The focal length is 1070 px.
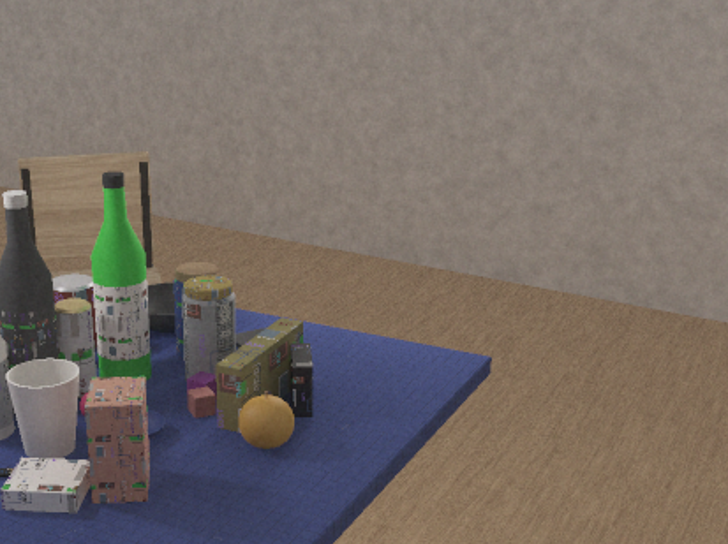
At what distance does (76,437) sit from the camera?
1.34m

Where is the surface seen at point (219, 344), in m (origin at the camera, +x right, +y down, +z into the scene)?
(-0.200, 0.100, 1.468)

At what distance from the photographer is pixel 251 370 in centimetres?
137.1

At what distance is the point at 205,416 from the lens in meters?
1.41

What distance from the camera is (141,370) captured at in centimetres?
150.6

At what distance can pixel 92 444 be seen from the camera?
1.17 meters

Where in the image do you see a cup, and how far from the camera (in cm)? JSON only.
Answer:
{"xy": [46, 405], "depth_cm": 125.0}

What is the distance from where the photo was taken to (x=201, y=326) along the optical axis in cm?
145.5

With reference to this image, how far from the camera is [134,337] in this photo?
148.4cm

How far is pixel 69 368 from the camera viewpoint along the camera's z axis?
4.309 feet

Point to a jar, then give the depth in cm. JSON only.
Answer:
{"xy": [208, 323], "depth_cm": 145.4}

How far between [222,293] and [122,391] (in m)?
0.29

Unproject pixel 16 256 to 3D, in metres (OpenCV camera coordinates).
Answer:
(-0.447, -0.021, 1.340)

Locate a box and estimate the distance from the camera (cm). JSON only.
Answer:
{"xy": [118, 439], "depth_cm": 116.9}

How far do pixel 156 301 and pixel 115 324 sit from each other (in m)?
0.30
